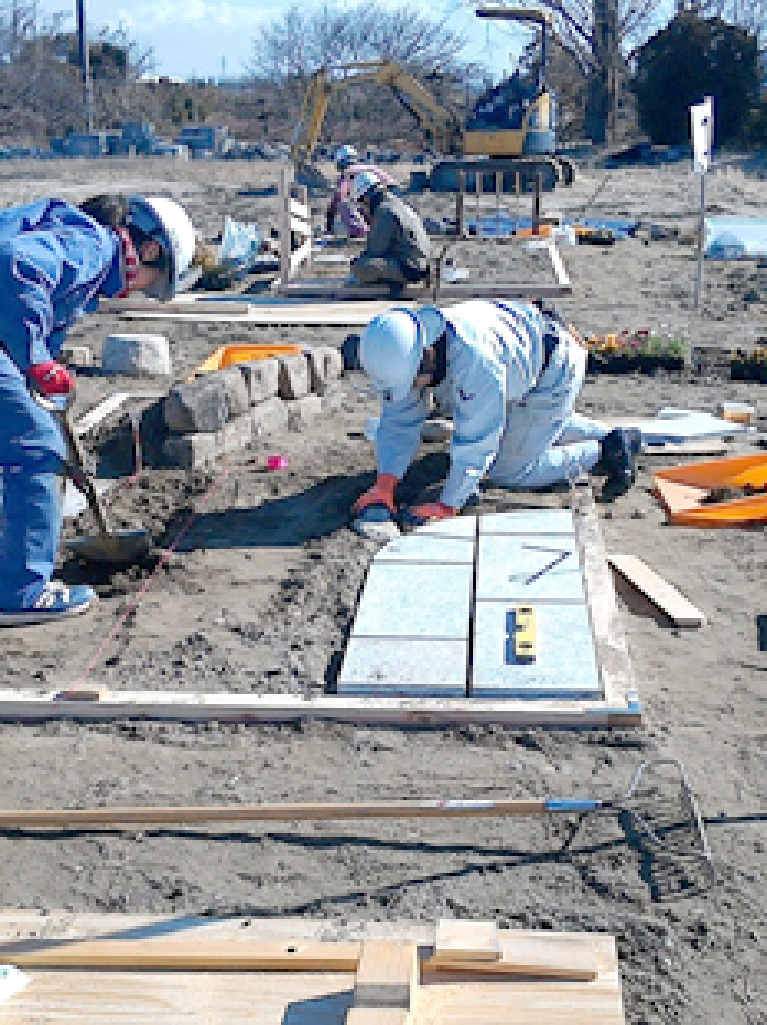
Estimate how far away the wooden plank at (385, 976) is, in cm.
250.9
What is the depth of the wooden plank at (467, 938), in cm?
269.3
